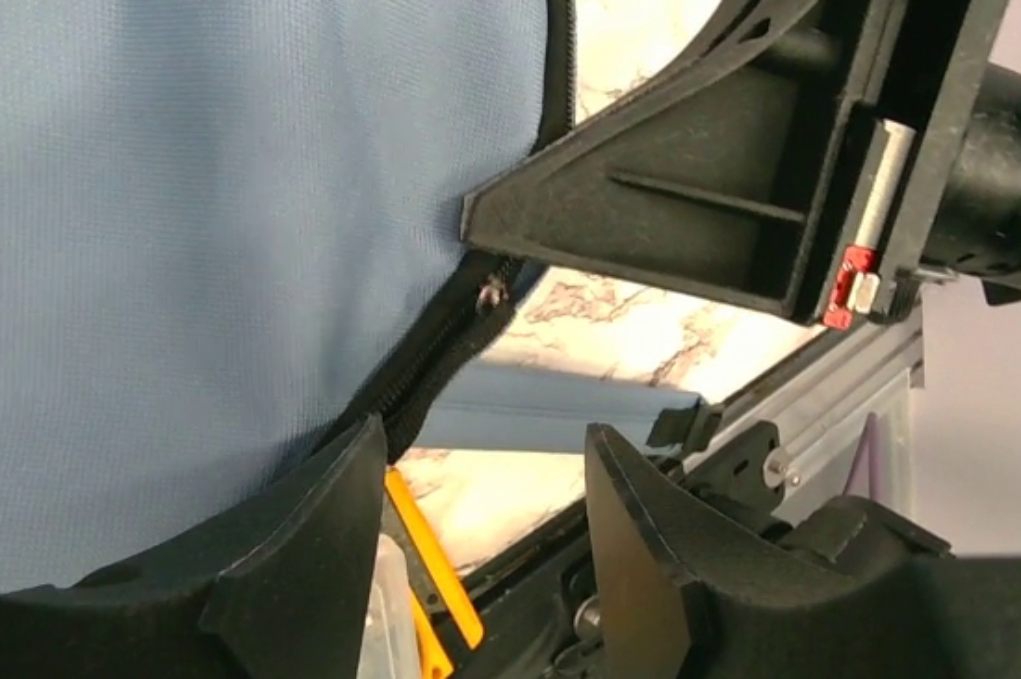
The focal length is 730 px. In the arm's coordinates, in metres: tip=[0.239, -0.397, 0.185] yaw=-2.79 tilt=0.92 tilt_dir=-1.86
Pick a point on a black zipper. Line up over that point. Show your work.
Black zipper: at (470, 310)
Spot straight below the gripper: (399, 404)
Offset right in the picture ≈ 0.016 m
Offset up in the picture ≈ 0.022 m
Picture right, in the arm's axes = (cos(yaw), sin(yaw)) = (cos(-2.79), sin(-2.79)) = (-0.939, -0.344)
Picture up, in the arm's axes = (-sin(yaw), cos(yaw)) = (0.344, -0.939)
Move = offset right × picture right + offset up × picture up = 0.016 × (-0.939, -0.344) + 0.022 × (0.344, -0.939) = (-0.007, -0.026) m
New position = tip + move = (0.239, -0.397) + (-0.007, -0.026) = (0.232, -0.423) m
Distance to move = √((-0.007)² + (-0.026)²) = 0.027 m
Lined up before the move (within 0.02 m)? 0.027 ≥ 0.02, so no
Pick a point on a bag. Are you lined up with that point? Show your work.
Bag: at (210, 114)
Spot straight below the gripper: (399, 404)
Offset right in the picture ≈ -0.030 m
Offset up in the picture ≈ 0.069 m
Picture right, in the arm's axes = (cos(yaw), sin(yaw)) = (cos(-2.79), sin(-2.79)) = (-0.939, -0.344)
Picture up, in the arm's axes = (-sin(yaw), cos(yaw)) = (0.344, -0.939)
Move = offset right × picture right + offset up × picture up = -0.030 × (-0.939, -0.344) + 0.069 × (0.344, -0.939) = (0.052, -0.054) m
New position = tip + move = (0.239, -0.397) + (0.052, -0.054) = (0.291, -0.451) m
Distance to move = √(0.052² + (-0.054)²) = 0.075 m
Lined up (within 0.02 m)? 0.075 ≥ 0.02, so no
